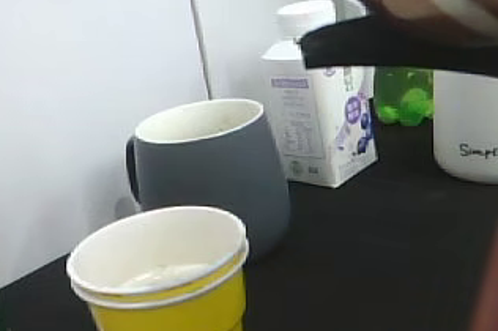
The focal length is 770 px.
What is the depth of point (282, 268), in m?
0.447
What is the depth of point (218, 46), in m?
0.599
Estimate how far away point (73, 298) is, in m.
0.461
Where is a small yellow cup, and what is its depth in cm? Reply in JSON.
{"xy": [169, 323], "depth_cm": 28.7}
